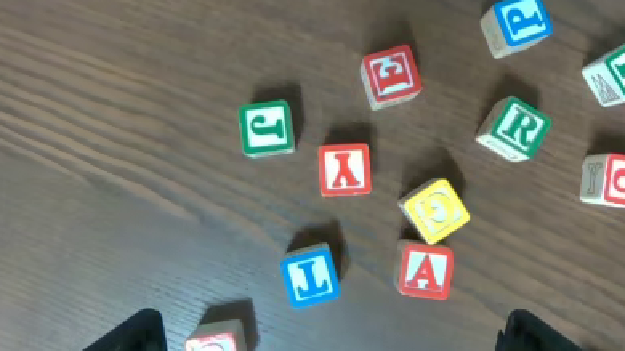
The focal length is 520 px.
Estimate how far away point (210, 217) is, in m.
0.341
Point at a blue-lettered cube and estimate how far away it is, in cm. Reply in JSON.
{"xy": [310, 266], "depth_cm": 30.9}
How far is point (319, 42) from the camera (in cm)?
34.7
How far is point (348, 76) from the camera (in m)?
0.346
